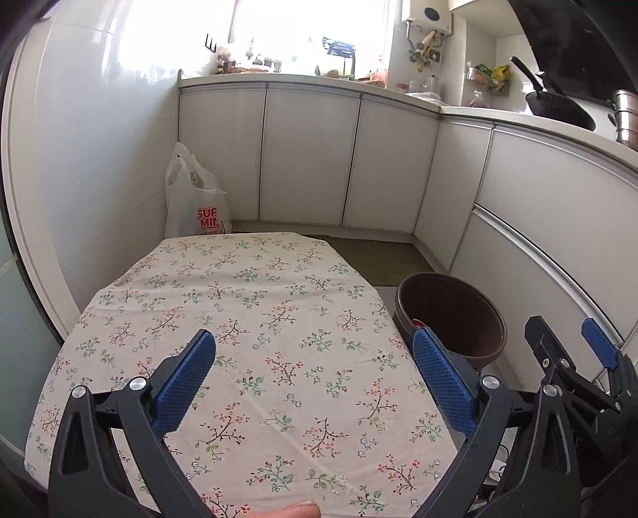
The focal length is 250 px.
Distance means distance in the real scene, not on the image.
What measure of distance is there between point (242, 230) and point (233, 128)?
1.664 ft

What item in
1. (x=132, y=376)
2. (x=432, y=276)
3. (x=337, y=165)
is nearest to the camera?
(x=132, y=376)

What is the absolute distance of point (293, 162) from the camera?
3.357 ft

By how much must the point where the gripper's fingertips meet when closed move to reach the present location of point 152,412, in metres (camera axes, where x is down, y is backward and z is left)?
(0.013, 0.075, 0.052)

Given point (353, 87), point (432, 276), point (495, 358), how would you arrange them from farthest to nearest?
1. point (353, 87)
2. point (432, 276)
3. point (495, 358)

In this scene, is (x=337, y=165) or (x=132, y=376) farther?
(x=337, y=165)

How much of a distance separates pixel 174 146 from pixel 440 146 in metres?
1.227

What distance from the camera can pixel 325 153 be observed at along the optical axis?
1.012 m

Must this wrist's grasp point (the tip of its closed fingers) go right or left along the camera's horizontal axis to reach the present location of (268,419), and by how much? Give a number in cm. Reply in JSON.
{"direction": "left", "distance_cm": 5.7}

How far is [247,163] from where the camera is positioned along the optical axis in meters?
1.001

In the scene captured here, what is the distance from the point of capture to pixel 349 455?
22.3 centimetres

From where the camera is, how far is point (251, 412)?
261 mm

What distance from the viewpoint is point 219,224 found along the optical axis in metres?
0.984

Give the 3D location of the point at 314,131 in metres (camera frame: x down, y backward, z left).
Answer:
(-0.572, -0.955, -0.001)

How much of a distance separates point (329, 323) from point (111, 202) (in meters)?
0.708

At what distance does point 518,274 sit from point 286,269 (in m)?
0.676

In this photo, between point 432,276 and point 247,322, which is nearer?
point 247,322

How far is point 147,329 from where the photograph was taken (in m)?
0.338

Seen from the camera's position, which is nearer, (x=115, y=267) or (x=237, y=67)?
(x=115, y=267)

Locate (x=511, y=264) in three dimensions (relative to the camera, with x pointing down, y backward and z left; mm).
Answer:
(2, -583, -613)

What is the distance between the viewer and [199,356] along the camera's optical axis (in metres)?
0.089

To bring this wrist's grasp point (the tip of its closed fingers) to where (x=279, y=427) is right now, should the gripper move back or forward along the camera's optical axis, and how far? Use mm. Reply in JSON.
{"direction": "forward", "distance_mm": 118}

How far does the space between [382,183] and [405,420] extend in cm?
105.1

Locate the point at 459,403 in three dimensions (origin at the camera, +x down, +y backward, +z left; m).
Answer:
(0.047, -0.063, -0.049)

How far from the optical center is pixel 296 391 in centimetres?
29.6

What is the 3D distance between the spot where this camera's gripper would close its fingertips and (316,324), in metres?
0.287

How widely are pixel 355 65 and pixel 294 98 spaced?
0.638 metres
